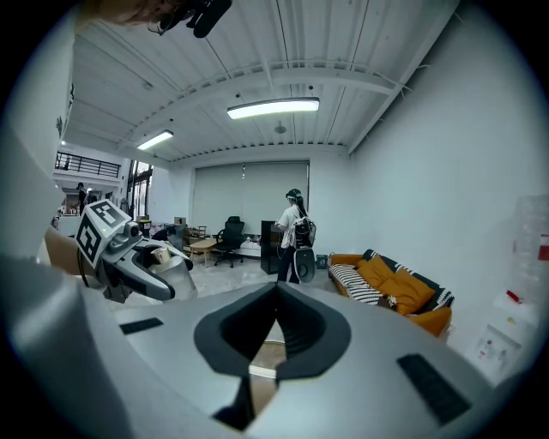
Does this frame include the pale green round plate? No
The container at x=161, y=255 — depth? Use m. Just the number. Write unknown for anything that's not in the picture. 0.17
